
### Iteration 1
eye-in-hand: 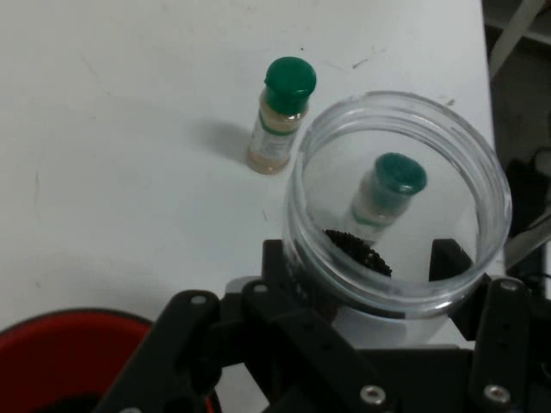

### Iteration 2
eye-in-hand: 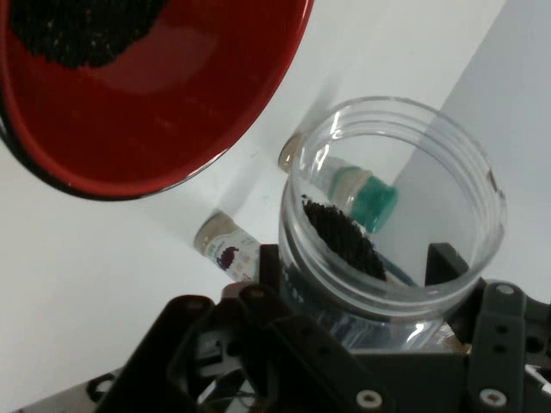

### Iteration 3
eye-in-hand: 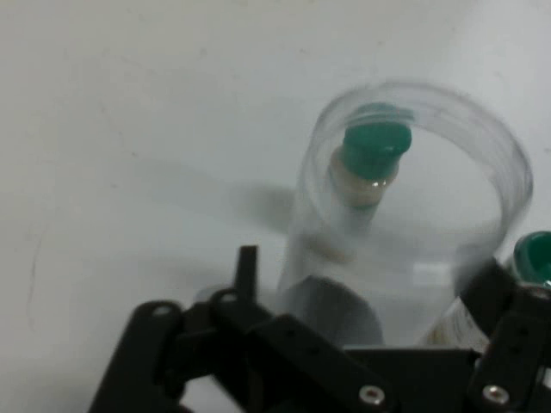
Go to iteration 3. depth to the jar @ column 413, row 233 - 349 mm
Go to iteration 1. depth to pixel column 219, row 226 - 409 mm
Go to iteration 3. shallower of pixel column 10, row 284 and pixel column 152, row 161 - pixel column 10, row 284
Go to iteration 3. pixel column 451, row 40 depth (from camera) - 484 mm
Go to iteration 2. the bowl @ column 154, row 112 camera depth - 248 mm
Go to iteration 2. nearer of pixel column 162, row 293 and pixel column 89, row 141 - pixel column 89, row 141
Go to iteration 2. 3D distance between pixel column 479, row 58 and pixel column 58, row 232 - 743 mm
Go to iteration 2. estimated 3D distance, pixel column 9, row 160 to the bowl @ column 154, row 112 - 70 mm
